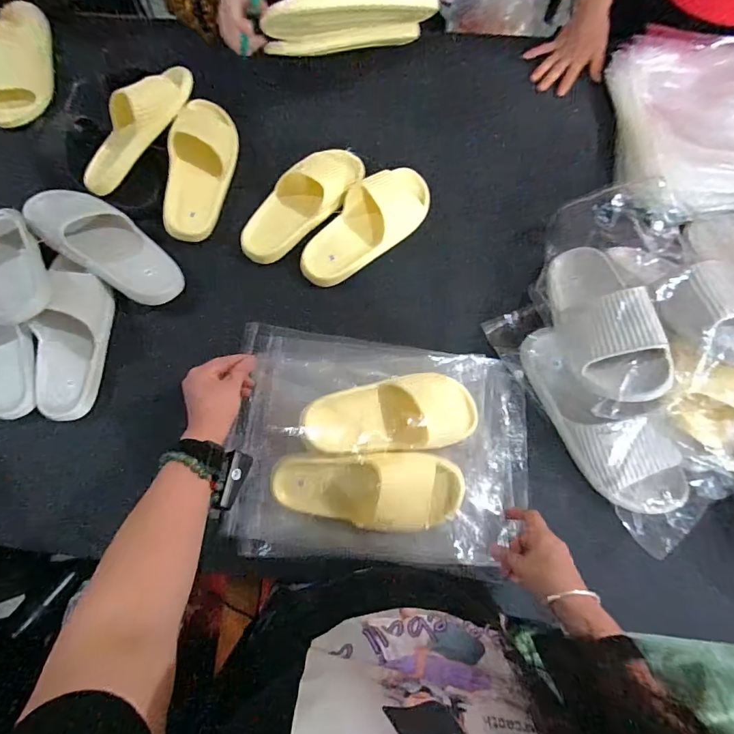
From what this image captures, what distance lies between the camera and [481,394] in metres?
0.63

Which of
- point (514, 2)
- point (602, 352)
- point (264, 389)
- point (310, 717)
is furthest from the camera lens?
point (514, 2)

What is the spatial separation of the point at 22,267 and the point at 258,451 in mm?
446

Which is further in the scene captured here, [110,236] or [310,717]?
[110,236]

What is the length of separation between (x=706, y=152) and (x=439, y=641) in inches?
31.74

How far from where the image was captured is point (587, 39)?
78.5 cm

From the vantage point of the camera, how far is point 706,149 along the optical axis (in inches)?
27.42

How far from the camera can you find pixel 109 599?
0.31 meters

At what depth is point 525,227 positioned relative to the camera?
709 mm

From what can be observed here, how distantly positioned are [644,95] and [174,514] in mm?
941

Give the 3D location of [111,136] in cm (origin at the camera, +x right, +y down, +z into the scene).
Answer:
(-43.3, -38.8, 67.7)

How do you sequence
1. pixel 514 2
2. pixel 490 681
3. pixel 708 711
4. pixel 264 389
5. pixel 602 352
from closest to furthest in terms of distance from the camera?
1. pixel 490 681
2. pixel 602 352
3. pixel 264 389
4. pixel 708 711
5. pixel 514 2

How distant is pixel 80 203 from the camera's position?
0.63m

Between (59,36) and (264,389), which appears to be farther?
(59,36)

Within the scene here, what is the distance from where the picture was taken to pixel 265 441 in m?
0.60

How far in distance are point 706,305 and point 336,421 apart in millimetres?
451

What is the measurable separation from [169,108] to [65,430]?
0.54 m

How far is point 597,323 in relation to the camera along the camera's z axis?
56.3 cm

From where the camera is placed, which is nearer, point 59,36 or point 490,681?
point 490,681

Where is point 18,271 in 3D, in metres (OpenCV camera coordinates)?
(-0.515, -0.140, 0.574)

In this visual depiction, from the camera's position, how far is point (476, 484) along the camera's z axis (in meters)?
0.58

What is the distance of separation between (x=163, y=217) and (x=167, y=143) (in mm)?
114

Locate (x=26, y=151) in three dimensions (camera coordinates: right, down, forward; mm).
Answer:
(-663, -417, 766)
